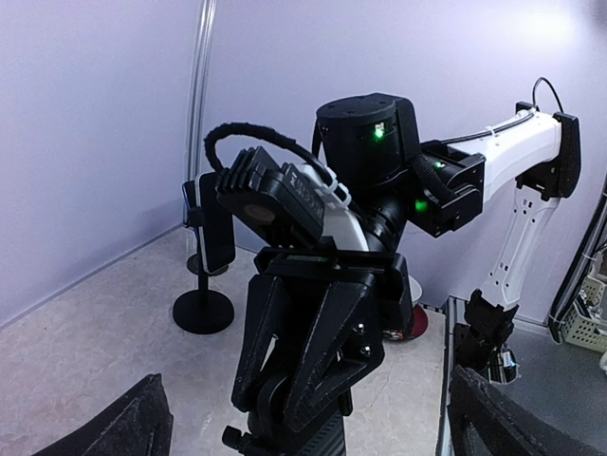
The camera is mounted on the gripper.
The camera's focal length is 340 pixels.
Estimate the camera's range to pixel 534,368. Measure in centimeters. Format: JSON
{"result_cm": 52.8}
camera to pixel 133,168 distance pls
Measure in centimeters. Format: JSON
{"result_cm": 68.6}
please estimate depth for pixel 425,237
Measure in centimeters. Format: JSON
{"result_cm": 73.2}
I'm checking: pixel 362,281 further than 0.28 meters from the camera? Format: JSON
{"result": false}
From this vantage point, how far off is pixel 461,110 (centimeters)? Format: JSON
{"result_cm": 60.7}
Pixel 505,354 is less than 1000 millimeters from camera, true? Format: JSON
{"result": true}
